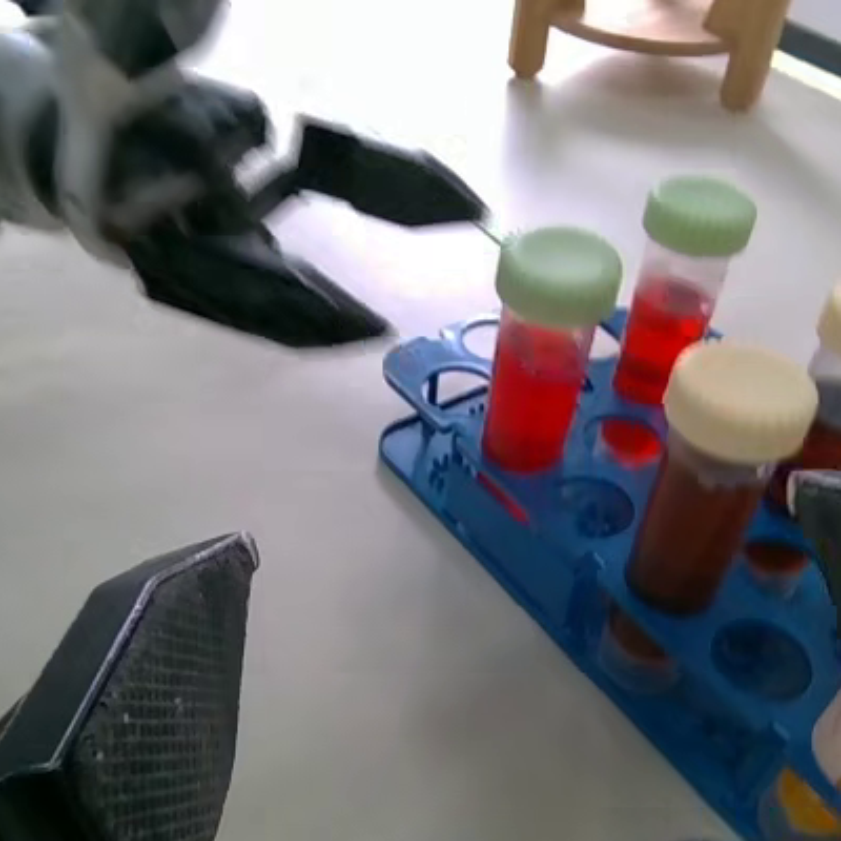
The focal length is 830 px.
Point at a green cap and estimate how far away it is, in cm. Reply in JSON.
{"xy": [692, 215], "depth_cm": 24.7}
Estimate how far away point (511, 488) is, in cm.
26.6
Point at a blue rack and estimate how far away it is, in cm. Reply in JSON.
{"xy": [726, 747], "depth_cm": 22.7}
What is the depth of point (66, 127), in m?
0.236
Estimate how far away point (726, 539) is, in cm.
20.8
